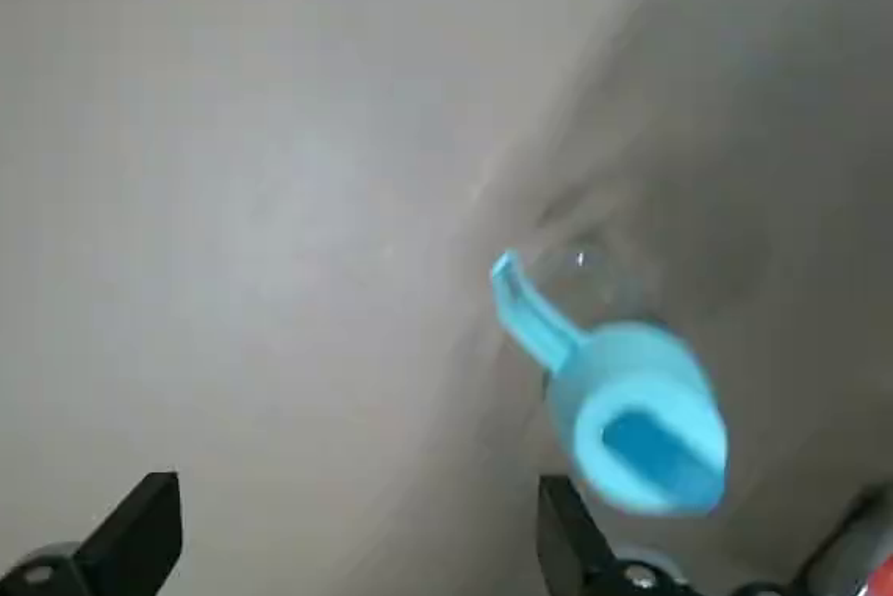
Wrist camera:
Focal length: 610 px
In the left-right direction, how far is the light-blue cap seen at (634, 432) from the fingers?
11 cm right
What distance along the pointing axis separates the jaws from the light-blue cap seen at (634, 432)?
10 cm
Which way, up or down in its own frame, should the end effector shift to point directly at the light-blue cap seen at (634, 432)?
down
